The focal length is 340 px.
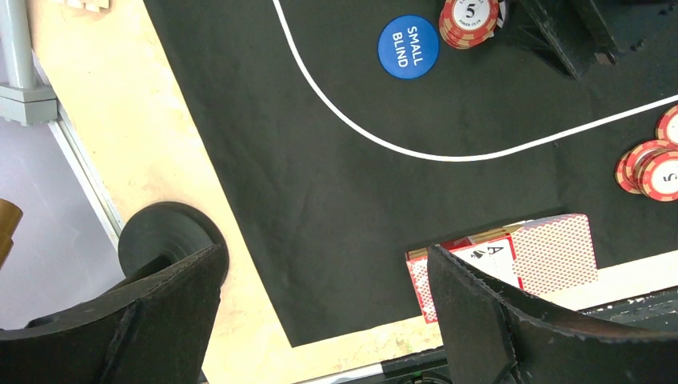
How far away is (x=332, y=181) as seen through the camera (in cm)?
31.2

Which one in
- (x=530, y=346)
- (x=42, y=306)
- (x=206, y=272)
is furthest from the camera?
(x=42, y=306)

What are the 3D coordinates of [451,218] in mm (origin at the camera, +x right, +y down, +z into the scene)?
(96, 21, 309)

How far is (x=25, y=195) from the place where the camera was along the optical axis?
0.34 metres

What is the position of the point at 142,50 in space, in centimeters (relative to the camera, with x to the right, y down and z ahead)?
(-17.8, -12.7, 30.1)

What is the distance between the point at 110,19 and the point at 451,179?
32.9 centimetres

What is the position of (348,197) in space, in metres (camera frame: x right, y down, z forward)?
(0.003, 0.002, 0.314)

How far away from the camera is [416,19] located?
0.27m

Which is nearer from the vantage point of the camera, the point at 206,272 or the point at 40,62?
the point at 206,272

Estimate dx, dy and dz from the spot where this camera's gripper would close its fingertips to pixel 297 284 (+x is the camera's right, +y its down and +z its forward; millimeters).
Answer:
(-39, 64, 192)

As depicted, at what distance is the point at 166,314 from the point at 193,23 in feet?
0.91

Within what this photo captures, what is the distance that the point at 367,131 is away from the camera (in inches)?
11.75

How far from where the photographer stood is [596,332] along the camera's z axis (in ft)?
0.20

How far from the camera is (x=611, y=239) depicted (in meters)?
0.30

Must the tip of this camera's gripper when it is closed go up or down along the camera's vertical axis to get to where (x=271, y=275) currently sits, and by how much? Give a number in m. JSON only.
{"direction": "down", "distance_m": 0.056}

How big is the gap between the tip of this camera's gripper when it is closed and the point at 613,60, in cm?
18.0

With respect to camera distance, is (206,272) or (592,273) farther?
(592,273)

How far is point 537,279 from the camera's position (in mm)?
295

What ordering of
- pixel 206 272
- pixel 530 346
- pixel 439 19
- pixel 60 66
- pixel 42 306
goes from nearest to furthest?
1. pixel 530 346
2. pixel 206 272
3. pixel 439 19
4. pixel 60 66
5. pixel 42 306

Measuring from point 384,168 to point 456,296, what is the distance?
0.20 meters

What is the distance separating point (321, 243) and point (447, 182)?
0.421ft

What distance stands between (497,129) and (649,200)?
14.4 centimetres

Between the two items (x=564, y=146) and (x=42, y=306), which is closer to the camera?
(x=564, y=146)

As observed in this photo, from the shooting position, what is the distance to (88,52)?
30.6cm

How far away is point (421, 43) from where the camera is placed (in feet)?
0.90

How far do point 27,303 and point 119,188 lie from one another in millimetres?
165

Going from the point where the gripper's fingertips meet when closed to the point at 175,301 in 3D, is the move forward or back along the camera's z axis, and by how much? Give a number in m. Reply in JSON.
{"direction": "back", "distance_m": 0.048}
